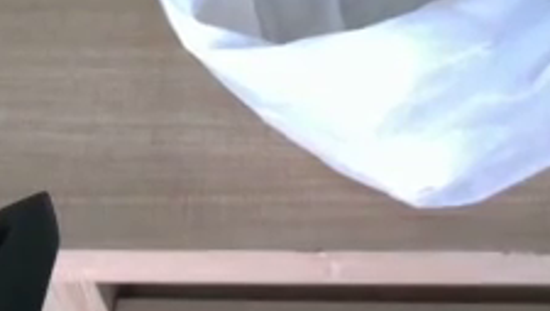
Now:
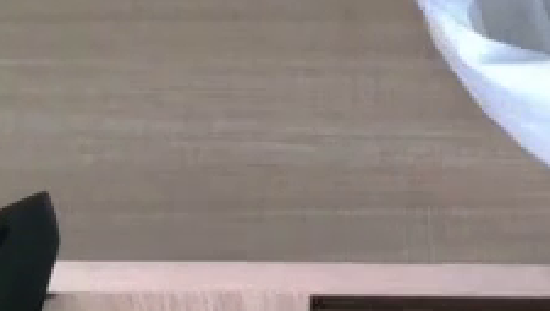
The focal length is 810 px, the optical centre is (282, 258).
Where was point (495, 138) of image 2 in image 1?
[271, 126]
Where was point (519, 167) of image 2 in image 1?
[290, 154]
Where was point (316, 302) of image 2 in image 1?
[121, 291]
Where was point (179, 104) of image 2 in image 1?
out of view
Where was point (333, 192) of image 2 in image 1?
[100, 180]
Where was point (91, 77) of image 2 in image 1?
out of view
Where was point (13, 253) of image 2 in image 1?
on the gripper
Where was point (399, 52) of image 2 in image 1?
hidden
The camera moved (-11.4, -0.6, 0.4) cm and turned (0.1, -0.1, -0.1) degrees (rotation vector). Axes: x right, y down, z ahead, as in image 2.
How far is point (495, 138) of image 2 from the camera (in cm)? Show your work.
Match in image 1: (271, 126)
Lens distortion: small
Without the rotation = (271, 126) rotated by (-0.1, 0.1, 0.1) degrees = (273, 127)
Shift in x = 273 - 495 = -222 px
Pixels from centre = 273 - 282 = -9 px
Depth = (focal length · move right - pixels from centre · move ahead) / shift = (810 · (-11.4) - (-9) · 0.4) / (-222) = (-9234 - (-3.6)) / (-222) = -9230.4 / (-222) = 41.6 cm
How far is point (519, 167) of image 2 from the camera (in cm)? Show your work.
Match in image 1: (290, 154)
Lens distortion: small
Without the rotation = (290, 154) rotated by (-0.1, 0.1, 0.1) degrees = (292, 155)
Shift in x = 292 - 519 = -227 px
Pixels from centre = 292 - 282 = 10 px
Depth = (focal length · move right - pixels from centre · move ahead) / shift = (810 · (-11.4) - 10 · 0.4) / (-227) = (-9234 - 4) / (-227) = -9238 / (-227) = 40.7 cm
